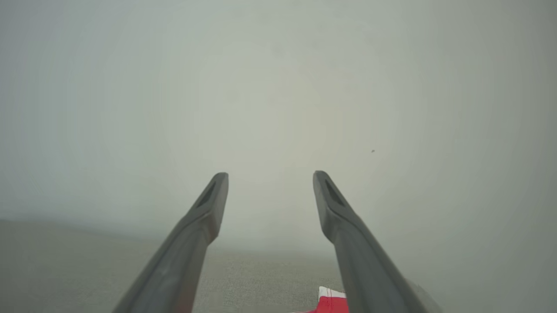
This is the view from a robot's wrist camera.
The estimated depth of the pale wall at x=278, y=86 from the camera is 0.442 metres.
The actual distance between the pale wall at x=278, y=86 and point x=60, y=171 is close to 0.626 metres.
From the camera's viewpoint, the closer of point x=489, y=173 and point x=147, y=235 is point x=489, y=173.
Measured from the camera, point x=492, y=271 is 0.509 metres away.
Looking through the camera, point x=232, y=194 is about 0.520 metres away.
A straight line from point x=147, y=235 to point x=152, y=118 would be 0.322 metres long.
The scene depth at point x=152, y=118 is 0.486 metres.
